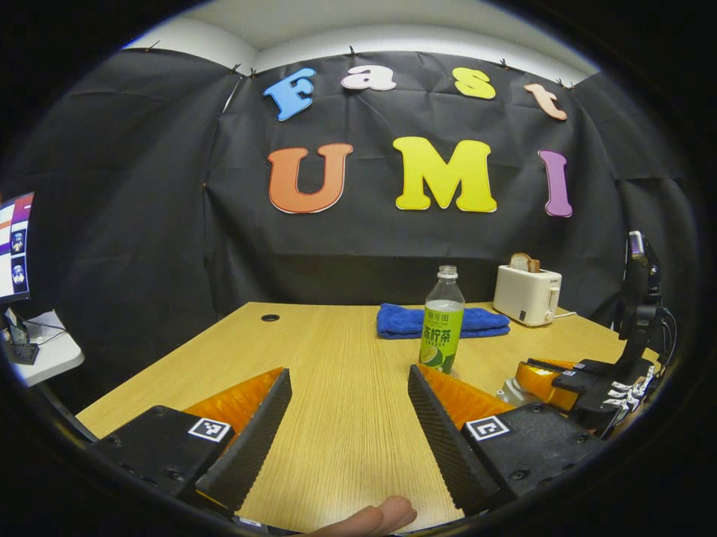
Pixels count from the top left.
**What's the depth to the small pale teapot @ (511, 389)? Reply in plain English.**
As far as I can tell, the small pale teapot @ (511, 389) is 0.211m from the camera.

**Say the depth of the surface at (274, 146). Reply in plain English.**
The distance between the camera and the surface at (274, 146) comes out to 0.789m.

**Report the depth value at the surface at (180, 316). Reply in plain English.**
Measured from the camera, the surface at (180, 316) is 0.641m away.

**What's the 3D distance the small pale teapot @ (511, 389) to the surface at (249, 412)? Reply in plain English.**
Going straight from the small pale teapot @ (511, 389) to the surface at (249, 412) covers 0.285m.

